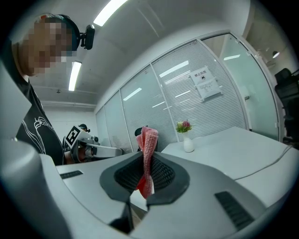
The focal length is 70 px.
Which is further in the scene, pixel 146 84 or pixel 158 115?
pixel 146 84

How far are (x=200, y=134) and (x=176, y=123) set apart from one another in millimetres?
420

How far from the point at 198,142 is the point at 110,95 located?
8.816 feet

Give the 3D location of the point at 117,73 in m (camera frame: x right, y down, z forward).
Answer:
(-1.022, -1.484, 2.062)

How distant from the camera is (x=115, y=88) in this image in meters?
2.095

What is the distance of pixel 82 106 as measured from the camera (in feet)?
8.543

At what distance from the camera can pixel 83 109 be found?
9.569 feet

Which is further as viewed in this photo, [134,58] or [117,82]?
[117,82]

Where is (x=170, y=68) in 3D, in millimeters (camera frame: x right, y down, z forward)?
(430, -920, 1152)

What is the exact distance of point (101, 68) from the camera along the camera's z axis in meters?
2.159

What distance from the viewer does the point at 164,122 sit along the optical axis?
1.237m

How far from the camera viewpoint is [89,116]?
119.59 inches

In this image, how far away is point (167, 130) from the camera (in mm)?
1208

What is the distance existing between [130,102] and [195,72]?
149.3 centimetres

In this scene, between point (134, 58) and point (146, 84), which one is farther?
point (134, 58)

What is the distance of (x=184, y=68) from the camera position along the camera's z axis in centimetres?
101.7

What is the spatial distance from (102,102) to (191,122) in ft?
10.578
